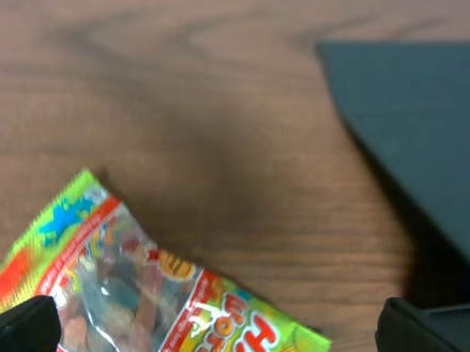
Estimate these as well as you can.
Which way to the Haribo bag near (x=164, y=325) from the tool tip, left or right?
left
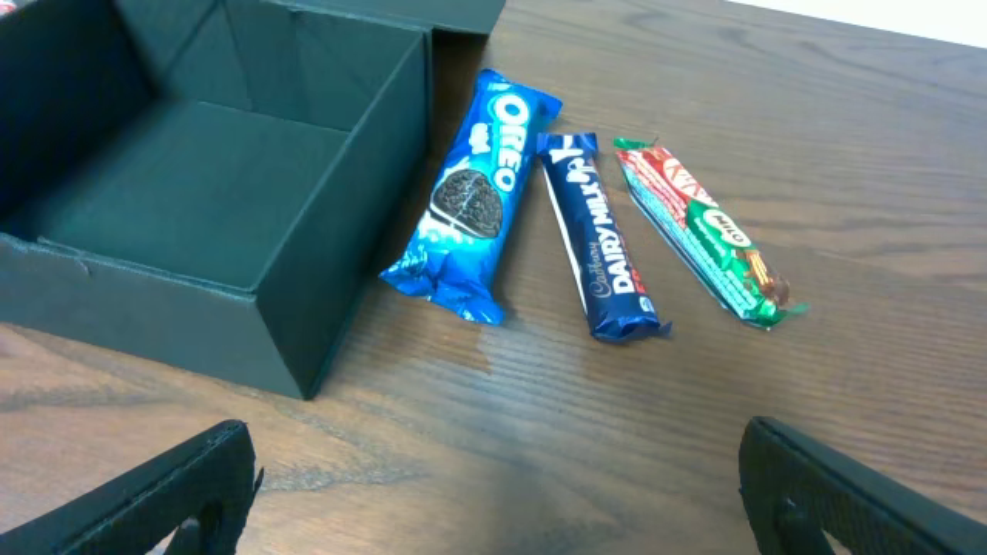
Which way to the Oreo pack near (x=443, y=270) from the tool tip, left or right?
left
